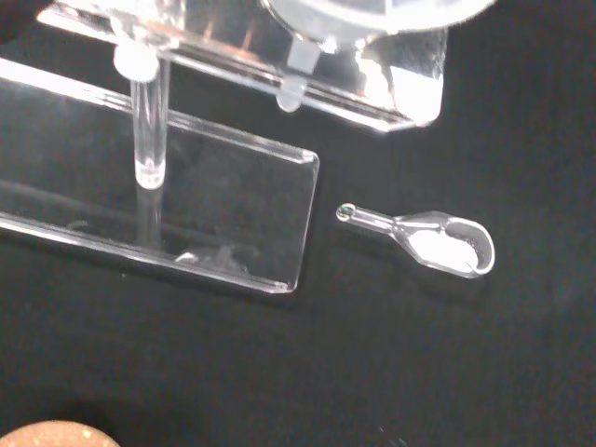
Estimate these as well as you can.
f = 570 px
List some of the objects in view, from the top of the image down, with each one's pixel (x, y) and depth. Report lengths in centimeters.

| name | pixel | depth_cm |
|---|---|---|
| clear acrylic stand | [386, 83] | 17.9 |
| clear glass tube | [150, 99] | 24.9 |
| clear acrylic stand | [231, 206] | 34.8 |
| clear glass scoop | [461, 247] | 37.2 |

